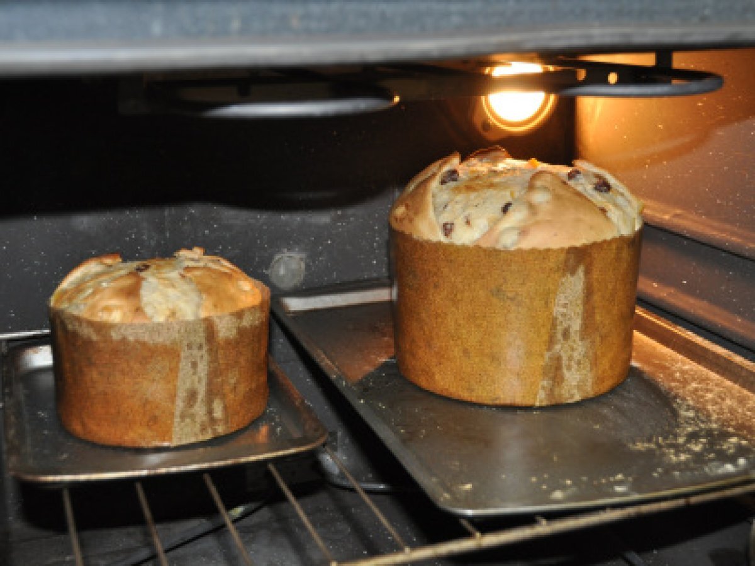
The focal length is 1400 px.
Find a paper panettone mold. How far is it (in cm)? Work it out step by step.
Position in the image: (514, 279)
Edges: (413, 180), (616, 383)
Size in pixels = √((616 − 413)² + (383 − 180)²) = 287 px
Physical size ≈ 19.1 cm
Distance from the camera = focal length × physical size ÷ size in pixels = 1400 × 19.1 ÷ 287 = 93.2 cm
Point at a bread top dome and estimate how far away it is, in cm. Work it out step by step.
Position in the image: (514, 204)
Edges: (396, 199), (641, 206)
Size in pixels = √((641 − 396)² + (206 − 199)²) = 245 px
Physical size ≈ 16.3 cm
Distance from the camera = focal length × physical size ÷ size in pixels = 1400 × 16.3 ÷ 245 = 93.1 cm
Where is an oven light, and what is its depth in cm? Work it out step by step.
Position in the image: (518, 102)
Edges: (518, 63), (518, 132)
Size in pixels = 132 − 63 = 69 px
Physical size ≈ 5.8 cm
Distance from the camera = focal length × physical size ÷ size in pixels = 1400 × 5.8 ÷ 69 = 117.7 cm
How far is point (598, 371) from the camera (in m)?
0.950
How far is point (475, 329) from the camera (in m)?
0.930
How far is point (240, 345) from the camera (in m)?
0.940
